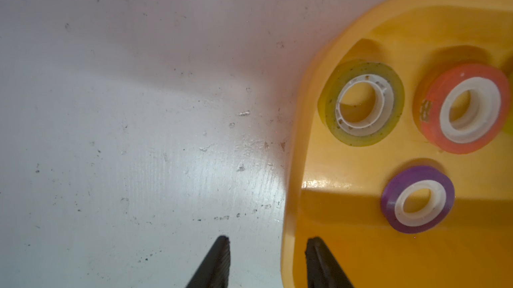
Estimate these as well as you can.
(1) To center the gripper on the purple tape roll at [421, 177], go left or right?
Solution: Right.
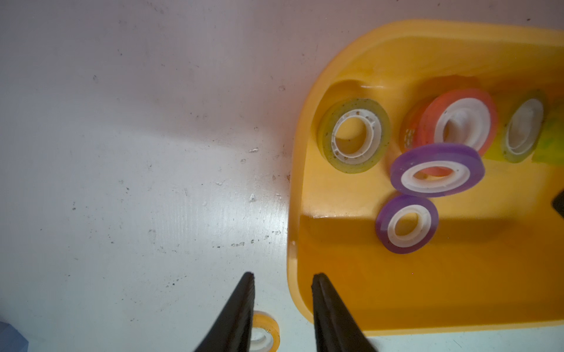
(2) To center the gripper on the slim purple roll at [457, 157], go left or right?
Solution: Right.
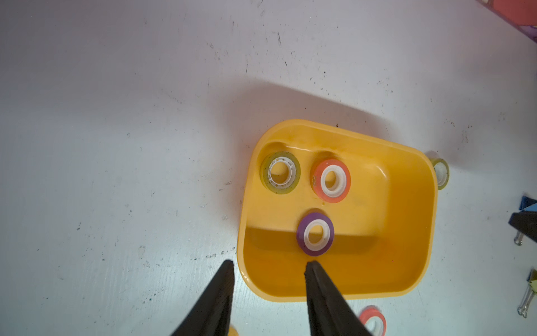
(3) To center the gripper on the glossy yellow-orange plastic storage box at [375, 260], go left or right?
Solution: Right.
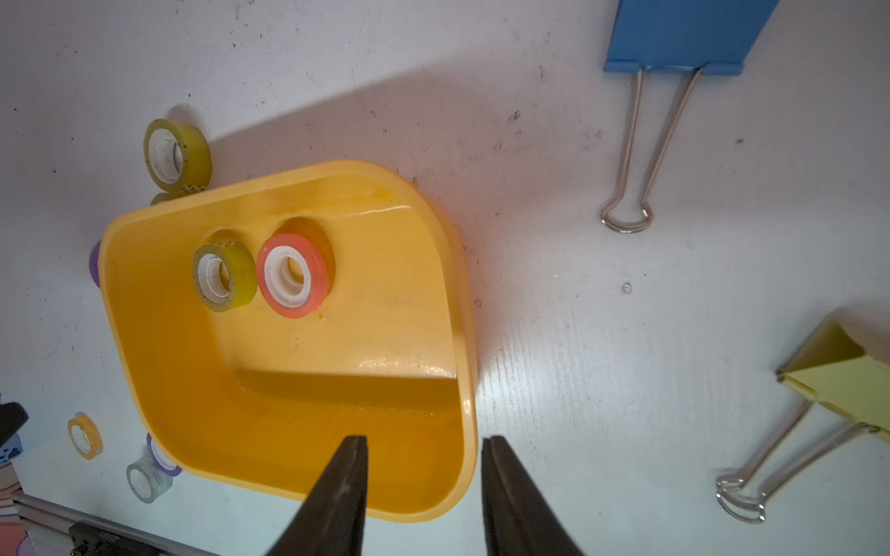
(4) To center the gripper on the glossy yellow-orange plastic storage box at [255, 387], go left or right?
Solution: Left.
